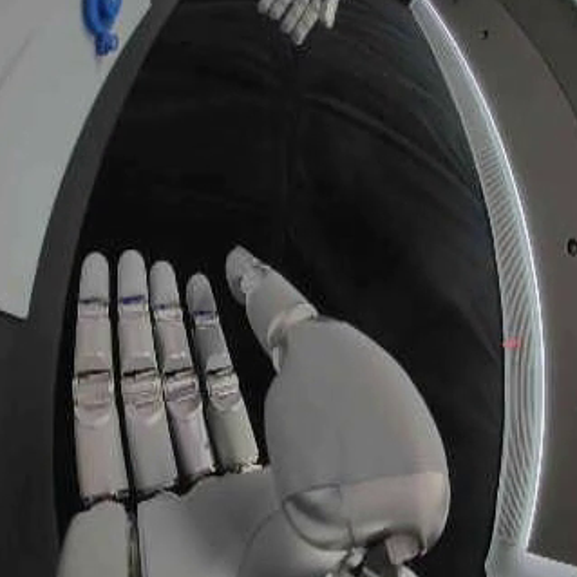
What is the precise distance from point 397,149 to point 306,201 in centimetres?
64.8

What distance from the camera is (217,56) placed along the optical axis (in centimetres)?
81.2

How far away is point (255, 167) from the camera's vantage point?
752 mm

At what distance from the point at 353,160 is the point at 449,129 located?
1.163 metres

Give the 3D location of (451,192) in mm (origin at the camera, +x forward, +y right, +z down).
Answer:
(1221, 939, -462)

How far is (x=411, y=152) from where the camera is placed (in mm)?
1147

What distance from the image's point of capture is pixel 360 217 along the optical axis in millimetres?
884

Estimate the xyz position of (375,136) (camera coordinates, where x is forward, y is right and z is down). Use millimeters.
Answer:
(1055, 415, -578)

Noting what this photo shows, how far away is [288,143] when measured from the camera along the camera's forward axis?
837 mm

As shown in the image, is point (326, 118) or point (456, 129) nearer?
point (326, 118)

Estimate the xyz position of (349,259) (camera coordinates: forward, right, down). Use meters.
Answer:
(0.820, 0.209, -0.081)

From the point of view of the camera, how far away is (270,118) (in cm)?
83.1

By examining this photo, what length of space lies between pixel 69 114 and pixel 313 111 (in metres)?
0.957

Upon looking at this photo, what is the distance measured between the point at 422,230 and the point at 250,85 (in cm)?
86.1

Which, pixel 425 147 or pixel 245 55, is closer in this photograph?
pixel 245 55

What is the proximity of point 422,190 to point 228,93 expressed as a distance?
937mm

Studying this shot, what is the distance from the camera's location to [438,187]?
1174mm

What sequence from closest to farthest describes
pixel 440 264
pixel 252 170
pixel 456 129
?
pixel 252 170
pixel 440 264
pixel 456 129

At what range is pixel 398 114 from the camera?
3.936 ft

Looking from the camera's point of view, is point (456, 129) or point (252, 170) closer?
point (252, 170)

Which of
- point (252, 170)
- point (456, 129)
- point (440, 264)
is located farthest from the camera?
point (456, 129)

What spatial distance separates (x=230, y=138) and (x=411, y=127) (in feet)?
3.509

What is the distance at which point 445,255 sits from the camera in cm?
104.5
